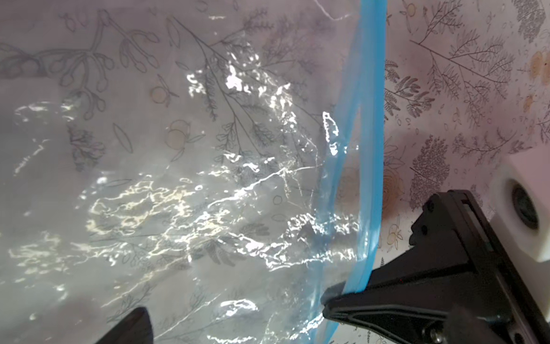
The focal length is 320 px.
[request] Looking at this photo, what's the depth of the spot at x=224, y=239? Measure in cm. Digits only.
[reply] 18.2
[request] What's the z-distance of the spot at x=114, y=203 from the camera? Measure in cm. Digits only.
[reply] 14.8
[request] Give me the range from the camera to the spot at x=237, y=184. Measure in cm. Digits only.
[reply] 17.6
[request] The spot at x=114, y=203 from the spot at x=125, y=57, distance? Measure in cm. Digits only.
[reply] 5.9
[request] What depth would a depth sensor at the camera report for the spot at x=485, y=142? Measure in cm. Digits only.
[reply] 30.5
